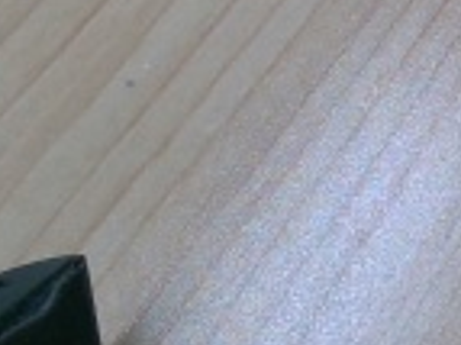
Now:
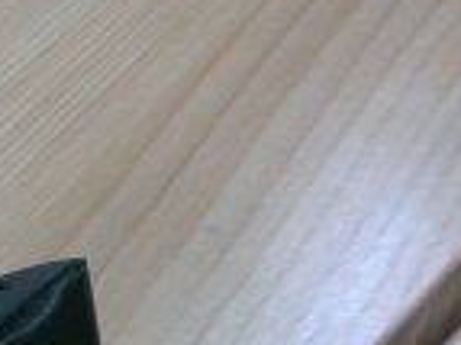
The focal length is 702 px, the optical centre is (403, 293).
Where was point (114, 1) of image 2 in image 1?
out of view
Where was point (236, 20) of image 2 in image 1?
out of view
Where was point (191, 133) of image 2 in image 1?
out of view
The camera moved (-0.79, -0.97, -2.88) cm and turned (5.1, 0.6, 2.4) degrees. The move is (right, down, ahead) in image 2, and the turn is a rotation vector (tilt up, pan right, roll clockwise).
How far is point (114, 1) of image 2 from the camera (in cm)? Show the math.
Match in image 1: out of view, so can't triangulate
Estimated depth ≈ 17.9 cm
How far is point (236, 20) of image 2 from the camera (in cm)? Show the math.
Match in image 1: out of view, so can't triangulate
Estimated depth ≈ 17.6 cm
